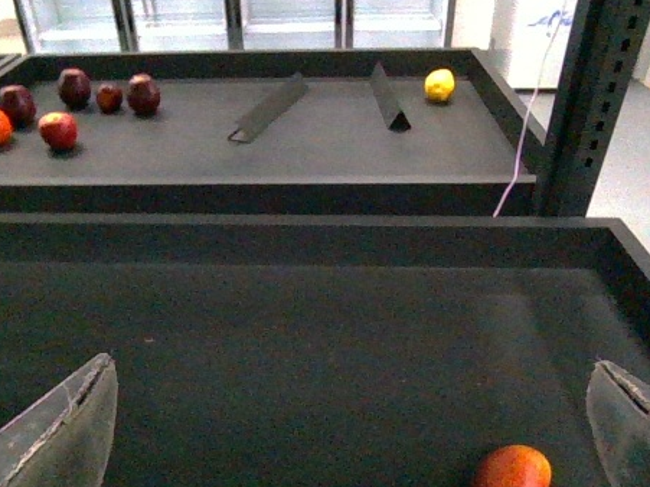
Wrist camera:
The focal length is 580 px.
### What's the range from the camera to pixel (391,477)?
537 mm

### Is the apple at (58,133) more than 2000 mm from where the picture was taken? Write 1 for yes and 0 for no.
0

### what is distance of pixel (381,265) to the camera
828 mm

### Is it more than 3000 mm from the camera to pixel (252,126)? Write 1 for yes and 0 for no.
0

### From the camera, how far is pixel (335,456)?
558 mm

